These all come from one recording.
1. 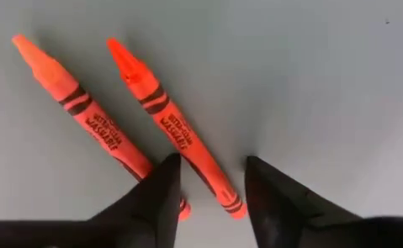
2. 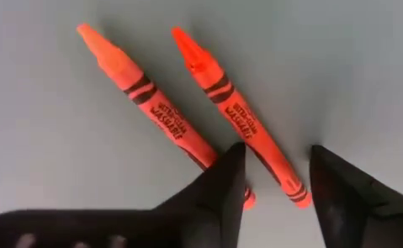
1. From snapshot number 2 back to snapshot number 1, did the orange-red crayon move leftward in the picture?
Yes
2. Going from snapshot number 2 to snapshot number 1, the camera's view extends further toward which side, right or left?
Right
